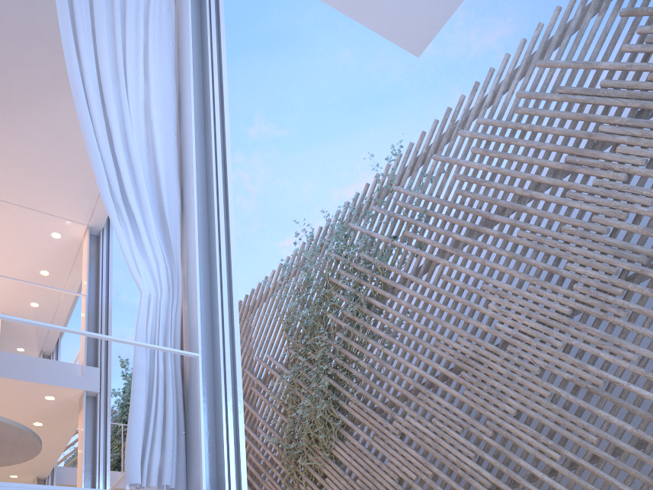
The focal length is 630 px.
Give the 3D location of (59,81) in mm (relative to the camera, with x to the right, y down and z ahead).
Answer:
(-1328, -744, 3661)

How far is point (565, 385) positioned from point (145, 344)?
2090 mm

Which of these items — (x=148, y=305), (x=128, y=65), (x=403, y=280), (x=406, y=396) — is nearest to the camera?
(x=148, y=305)

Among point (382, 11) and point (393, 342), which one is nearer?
point (382, 11)

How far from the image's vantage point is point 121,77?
2.83 m

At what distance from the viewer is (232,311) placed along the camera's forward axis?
2.38 m

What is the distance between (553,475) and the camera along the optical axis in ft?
9.88

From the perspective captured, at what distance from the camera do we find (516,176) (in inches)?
149

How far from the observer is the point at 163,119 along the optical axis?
285cm

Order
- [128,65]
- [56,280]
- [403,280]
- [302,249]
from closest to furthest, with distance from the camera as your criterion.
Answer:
[128,65] → [403,280] → [56,280] → [302,249]

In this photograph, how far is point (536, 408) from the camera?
3085 mm

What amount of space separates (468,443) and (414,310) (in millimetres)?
1011

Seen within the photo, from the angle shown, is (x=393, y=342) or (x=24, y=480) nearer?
(x=393, y=342)

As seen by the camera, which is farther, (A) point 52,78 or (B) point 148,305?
(A) point 52,78

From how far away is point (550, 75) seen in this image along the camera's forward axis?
13.0 feet

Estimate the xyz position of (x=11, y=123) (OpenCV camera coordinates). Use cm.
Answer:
(-167, -59, 382)

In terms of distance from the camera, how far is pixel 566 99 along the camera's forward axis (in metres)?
3.72

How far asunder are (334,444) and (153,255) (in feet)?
7.48

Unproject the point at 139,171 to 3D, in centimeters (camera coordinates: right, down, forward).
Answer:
(-69, -25, 262)

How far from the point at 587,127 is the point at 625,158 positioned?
15.9 inches

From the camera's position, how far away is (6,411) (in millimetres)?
3935

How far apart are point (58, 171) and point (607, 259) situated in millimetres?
3085

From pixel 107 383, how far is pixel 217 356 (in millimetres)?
1964
